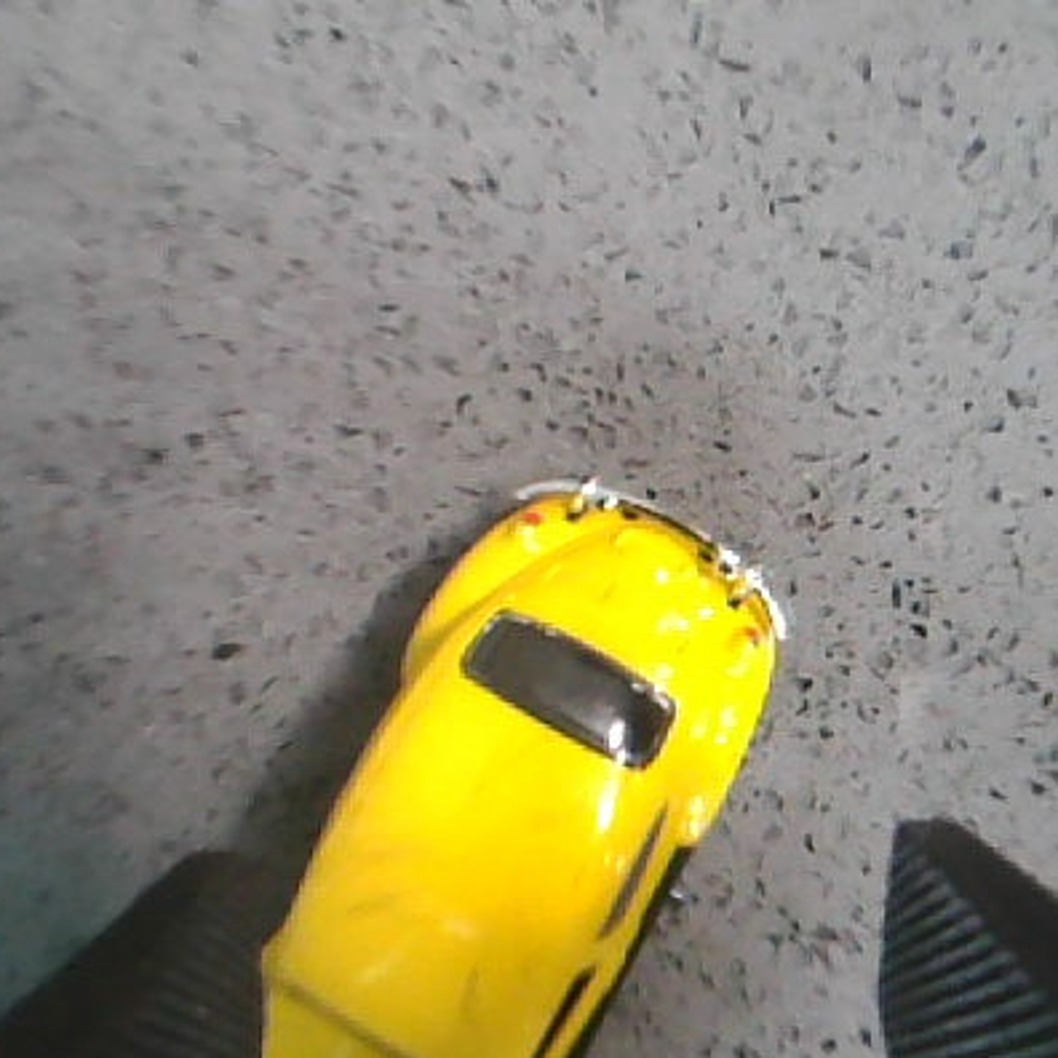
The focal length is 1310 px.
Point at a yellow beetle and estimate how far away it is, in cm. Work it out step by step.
Position in the image: (541, 776)
Endpoints: (340, 797), (636, 945)
Apparent size = √((636 − 340)² + (945 − 797)²) = 331 px
Actual size ≈ 4.2 cm
Distance = focal length × actual size ÷ apparent size = 1310 × 4.2 ÷ 331 = 16.6 cm
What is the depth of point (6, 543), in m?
0.209
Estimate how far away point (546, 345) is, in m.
0.192
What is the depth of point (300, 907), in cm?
16.6
